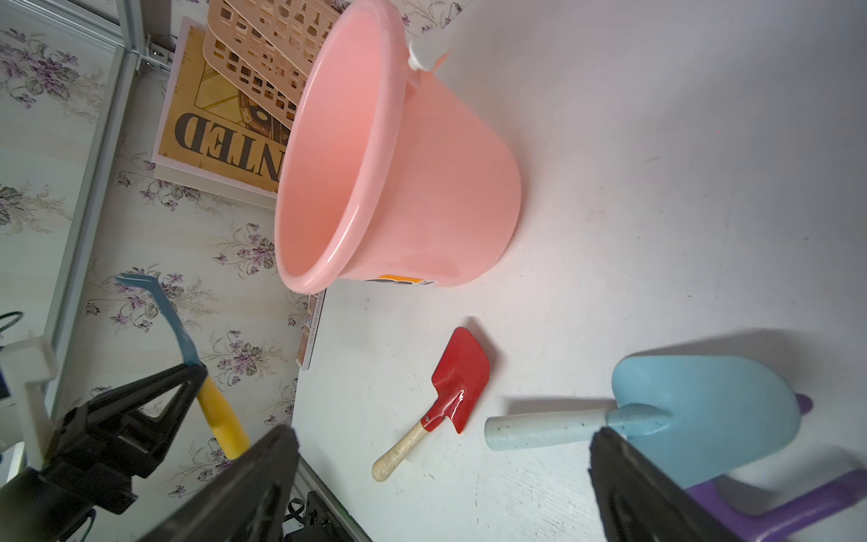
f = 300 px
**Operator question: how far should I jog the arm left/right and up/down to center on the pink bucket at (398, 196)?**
left 2.7 cm, up 3.8 cm

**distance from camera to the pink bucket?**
about 20.3 cm

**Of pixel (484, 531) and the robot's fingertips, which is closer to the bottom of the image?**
pixel (484, 531)

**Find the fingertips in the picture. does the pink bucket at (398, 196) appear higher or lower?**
higher

